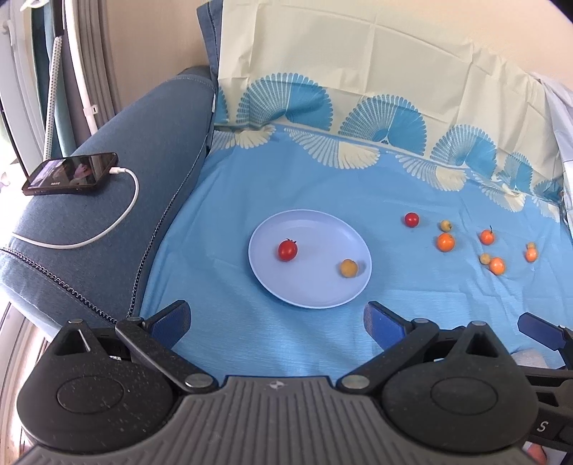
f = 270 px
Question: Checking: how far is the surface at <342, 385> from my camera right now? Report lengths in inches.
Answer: Around 2.3 in.

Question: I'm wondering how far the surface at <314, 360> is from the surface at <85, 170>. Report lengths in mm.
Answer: About 391 mm.

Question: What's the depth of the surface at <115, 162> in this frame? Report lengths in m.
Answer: About 0.303 m.

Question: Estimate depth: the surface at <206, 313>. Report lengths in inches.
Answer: Estimated at 13.6 in.

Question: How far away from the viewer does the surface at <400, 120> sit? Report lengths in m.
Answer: About 0.643 m from the camera.

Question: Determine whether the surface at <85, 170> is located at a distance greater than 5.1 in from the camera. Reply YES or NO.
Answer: YES

